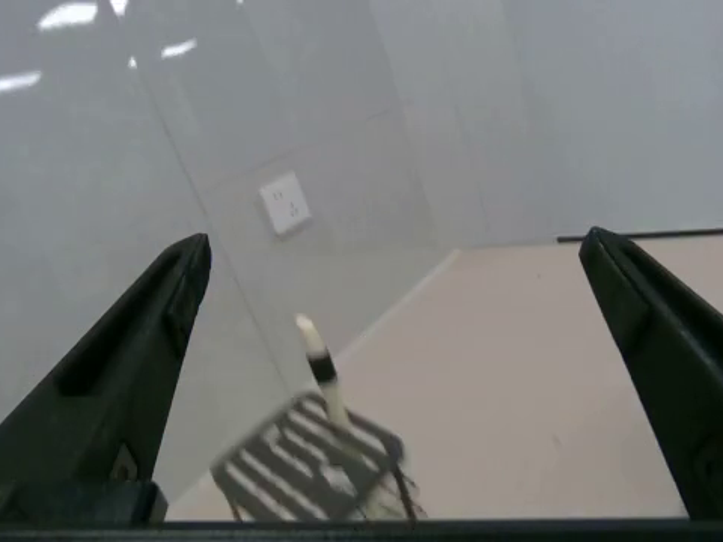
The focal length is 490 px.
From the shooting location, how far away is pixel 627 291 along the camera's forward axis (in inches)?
4.17

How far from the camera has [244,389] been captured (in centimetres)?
79.3

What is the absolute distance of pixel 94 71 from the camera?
61.6cm

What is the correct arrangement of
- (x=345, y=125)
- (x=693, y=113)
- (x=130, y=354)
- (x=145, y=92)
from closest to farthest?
(x=130, y=354)
(x=145, y=92)
(x=345, y=125)
(x=693, y=113)

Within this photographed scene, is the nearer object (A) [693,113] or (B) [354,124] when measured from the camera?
(B) [354,124]

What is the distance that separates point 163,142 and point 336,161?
1.090ft

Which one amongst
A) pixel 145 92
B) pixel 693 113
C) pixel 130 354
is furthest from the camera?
pixel 693 113

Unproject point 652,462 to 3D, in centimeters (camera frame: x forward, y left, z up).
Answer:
(48.4, -29.0, -19.2)

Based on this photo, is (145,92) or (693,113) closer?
(145,92)

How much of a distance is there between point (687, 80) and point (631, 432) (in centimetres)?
132.5

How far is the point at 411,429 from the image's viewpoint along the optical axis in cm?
64.1

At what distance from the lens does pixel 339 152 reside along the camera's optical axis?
0.93 metres

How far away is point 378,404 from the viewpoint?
27.99 inches

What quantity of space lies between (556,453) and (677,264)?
18.11 inches

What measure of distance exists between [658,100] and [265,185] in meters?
1.29

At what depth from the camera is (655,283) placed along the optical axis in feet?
0.34

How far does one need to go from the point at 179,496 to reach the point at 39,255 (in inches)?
14.40

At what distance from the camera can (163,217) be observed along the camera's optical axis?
685mm

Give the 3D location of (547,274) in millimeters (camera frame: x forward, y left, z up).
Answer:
(916, -345, -8)

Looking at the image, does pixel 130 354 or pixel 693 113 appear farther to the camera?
pixel 693 113

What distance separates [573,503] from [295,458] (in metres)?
0.29

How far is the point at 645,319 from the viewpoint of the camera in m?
0.10

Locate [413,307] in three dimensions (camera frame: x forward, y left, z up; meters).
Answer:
(0.968, -0.100, -0.073)
